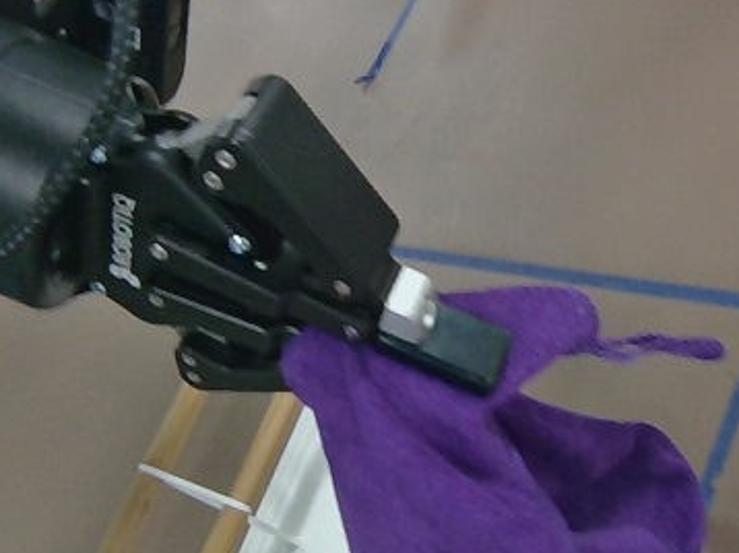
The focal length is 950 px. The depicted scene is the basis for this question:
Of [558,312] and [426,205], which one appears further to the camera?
[426,205]

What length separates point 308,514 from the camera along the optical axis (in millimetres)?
615

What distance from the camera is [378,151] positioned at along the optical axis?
77.2 centimetres

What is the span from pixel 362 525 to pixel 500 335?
71 mm

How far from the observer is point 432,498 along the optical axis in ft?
0.90

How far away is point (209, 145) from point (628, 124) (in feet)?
1.49

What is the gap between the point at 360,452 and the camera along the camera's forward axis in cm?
27.8

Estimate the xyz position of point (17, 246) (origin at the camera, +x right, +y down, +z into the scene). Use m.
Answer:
(-0.093, -0.008, 0.258)

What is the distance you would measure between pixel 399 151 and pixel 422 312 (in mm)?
503

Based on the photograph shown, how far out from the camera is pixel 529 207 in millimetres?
647

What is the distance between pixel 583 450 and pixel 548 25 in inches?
18.95

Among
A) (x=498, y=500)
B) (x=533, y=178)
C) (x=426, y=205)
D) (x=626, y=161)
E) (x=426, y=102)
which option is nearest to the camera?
(x=498, y=500)

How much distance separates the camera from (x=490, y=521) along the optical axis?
0.27 metres

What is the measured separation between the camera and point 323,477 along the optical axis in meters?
0.62

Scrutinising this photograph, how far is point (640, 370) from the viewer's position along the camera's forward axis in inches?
20.94

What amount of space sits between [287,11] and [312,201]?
0.77 meters

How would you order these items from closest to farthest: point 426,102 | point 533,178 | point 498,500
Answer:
point 498,500 → point 533,178 → point 426,102

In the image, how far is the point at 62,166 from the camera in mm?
251

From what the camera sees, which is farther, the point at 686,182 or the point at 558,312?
the point at 686,182

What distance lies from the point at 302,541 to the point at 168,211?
15.47 inches

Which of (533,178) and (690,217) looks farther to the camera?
(533,178)

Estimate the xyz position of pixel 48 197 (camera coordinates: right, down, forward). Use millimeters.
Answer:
(-82, -20, 250)

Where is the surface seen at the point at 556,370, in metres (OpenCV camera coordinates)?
(0.112, 0.056, 0.565)
